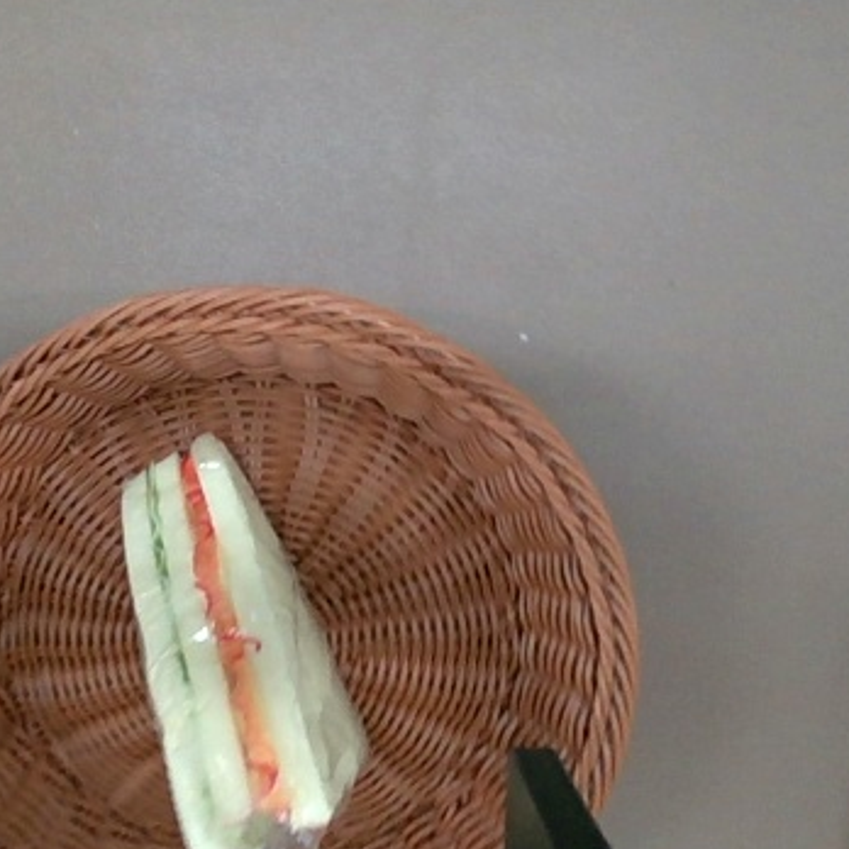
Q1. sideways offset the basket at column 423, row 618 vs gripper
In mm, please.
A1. Right by 62mm.

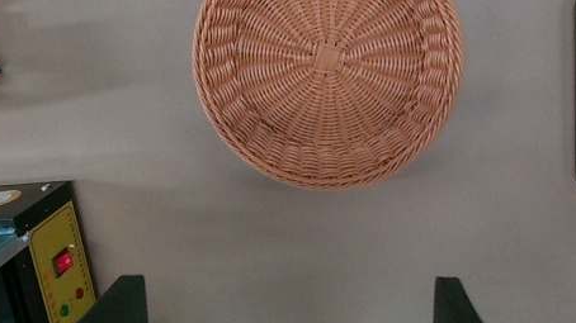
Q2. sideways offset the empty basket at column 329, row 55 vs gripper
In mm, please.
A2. Right by 13mm.

